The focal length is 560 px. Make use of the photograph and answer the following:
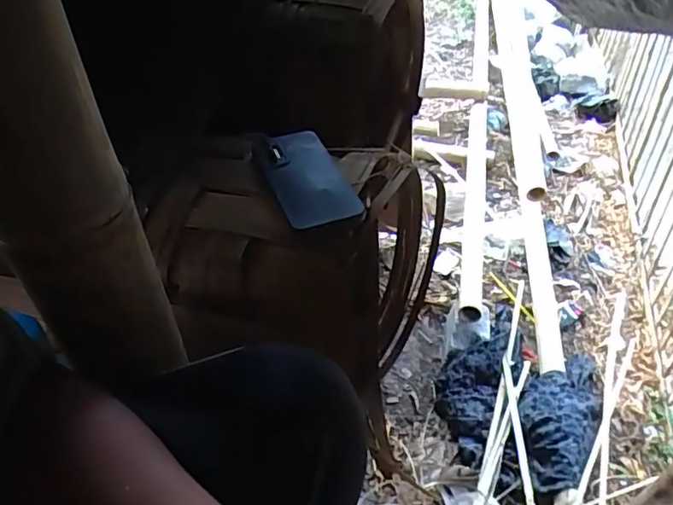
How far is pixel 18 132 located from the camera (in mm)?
280

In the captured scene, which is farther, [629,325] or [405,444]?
[629,325]

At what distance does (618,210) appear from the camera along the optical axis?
2484 millimetres

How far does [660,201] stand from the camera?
82.77 inches

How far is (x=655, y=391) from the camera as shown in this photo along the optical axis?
159.7cm

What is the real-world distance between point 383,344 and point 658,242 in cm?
158.5

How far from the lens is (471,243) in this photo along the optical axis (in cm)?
211.1

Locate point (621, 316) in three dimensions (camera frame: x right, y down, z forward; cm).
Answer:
(94.6, 21.4, 185.1)

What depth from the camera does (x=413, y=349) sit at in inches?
66.72

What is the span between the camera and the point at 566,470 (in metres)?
1.281

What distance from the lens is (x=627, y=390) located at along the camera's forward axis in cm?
157.4

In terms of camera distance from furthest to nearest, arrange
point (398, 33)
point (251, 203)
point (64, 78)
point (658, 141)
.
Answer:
point (658, 141) → point (398, 33) → point (251, 203) → point (64, 78)

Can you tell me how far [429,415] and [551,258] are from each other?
2.924ft

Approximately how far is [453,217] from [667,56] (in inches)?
49.64

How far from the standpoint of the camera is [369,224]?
1.895 ft

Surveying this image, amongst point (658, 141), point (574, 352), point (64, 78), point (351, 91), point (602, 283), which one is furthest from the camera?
point (658, 141)

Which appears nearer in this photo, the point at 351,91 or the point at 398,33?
the point at 398,33

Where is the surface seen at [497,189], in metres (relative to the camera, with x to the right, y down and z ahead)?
(0.712, -0.278, 2.466)

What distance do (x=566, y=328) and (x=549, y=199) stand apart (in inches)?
31.18

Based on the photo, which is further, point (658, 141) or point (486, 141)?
point (486, 141)

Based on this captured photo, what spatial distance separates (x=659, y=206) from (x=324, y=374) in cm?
210.4

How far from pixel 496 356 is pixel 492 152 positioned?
149.3 centimetres

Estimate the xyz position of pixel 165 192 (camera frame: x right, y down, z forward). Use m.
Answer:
(-0.180, -0.063, 0.585)
